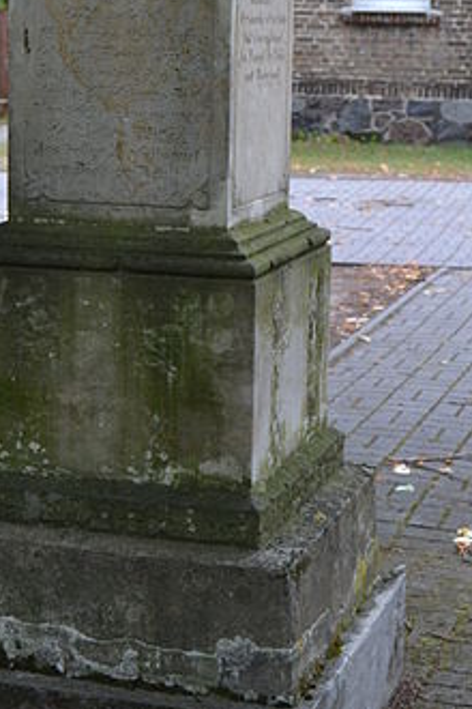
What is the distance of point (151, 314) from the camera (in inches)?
146

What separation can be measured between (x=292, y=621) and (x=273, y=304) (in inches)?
28.4

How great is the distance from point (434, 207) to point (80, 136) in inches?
486

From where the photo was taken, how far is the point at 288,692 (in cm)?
364

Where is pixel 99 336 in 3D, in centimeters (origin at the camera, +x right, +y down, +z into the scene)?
(-32, -4, 376)

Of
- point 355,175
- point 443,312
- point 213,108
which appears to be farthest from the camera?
point 355,175

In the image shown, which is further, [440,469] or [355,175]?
[355,175]

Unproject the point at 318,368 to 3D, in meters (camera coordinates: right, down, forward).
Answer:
(0.22, 0.04, 4.30)

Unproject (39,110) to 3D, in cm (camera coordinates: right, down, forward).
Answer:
(-46, -57, 379)

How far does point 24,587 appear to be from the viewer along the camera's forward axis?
12.5 ft

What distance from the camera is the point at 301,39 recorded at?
22.6m

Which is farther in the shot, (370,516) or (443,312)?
(443,312)

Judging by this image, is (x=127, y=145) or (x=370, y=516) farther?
(x=370, y=516)

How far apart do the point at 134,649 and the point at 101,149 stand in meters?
1.15

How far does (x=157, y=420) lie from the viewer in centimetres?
377

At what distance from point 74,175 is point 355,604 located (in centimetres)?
134

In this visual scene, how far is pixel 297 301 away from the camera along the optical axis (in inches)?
158

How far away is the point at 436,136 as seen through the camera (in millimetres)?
22493

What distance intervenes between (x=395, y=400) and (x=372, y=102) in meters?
15.2

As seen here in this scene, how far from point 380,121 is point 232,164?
63.4 feet

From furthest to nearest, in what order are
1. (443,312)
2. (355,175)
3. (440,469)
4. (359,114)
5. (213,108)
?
(359,114), (355,175), (443,312), (440,469), (213,108)

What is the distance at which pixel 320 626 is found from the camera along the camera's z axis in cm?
388

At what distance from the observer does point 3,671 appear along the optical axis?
383 centimetres
